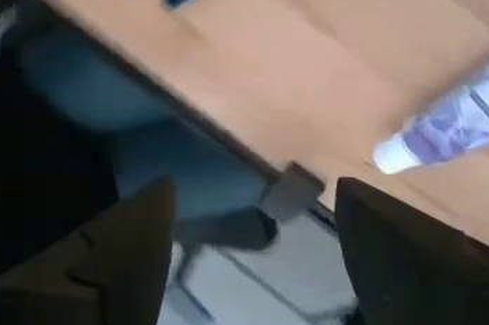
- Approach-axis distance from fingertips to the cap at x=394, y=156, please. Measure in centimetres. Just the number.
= 9.2
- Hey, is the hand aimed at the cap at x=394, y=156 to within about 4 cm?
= no
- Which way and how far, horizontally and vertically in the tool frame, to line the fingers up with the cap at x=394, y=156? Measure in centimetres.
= 6.9 to the right; 3.5 down
